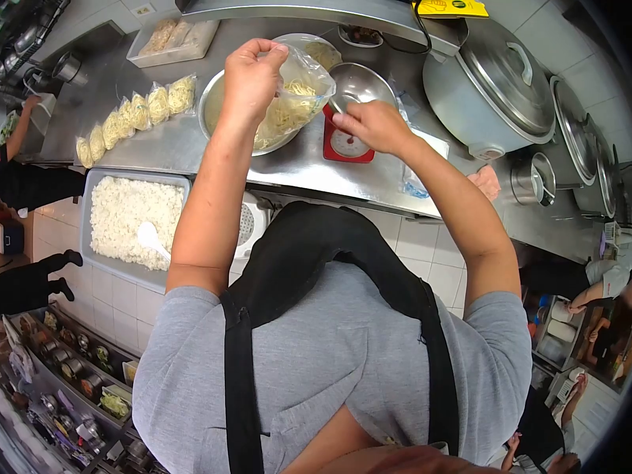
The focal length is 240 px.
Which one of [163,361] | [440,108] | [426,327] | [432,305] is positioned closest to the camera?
[163,361]

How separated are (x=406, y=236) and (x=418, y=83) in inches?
41.76

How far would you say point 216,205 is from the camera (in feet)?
1.01

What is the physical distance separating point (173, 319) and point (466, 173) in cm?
85.9

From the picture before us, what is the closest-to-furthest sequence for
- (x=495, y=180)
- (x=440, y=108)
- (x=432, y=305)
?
(x=432, y=305), (x=440, y=108), (x=495, y=180)

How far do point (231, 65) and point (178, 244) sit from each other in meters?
0.27

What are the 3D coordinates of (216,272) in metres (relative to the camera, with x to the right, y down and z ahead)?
(-0.149, 0.054, 0.342)

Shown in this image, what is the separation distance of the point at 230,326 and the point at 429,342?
0.20 m

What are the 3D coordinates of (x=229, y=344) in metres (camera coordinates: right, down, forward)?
(-0.080, 0.102, 0.204)

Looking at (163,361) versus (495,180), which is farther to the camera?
(495,180)

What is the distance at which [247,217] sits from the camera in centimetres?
103.2

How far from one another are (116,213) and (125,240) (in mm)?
134

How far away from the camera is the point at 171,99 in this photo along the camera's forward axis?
0.57m

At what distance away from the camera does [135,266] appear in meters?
0.82

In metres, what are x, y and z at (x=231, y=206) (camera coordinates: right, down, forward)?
(-0.119, -0.044, 0.329)

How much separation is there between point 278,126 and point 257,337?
1.108 feet

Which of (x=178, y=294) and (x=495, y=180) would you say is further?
(x=495, y=180)

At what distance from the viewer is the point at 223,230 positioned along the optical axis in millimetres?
331

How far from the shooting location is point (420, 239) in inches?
60.89

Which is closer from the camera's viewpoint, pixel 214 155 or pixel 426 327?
pixel 426 327

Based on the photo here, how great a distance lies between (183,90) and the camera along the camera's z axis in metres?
0.57

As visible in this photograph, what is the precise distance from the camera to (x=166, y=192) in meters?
0.82

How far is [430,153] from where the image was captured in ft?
1.23
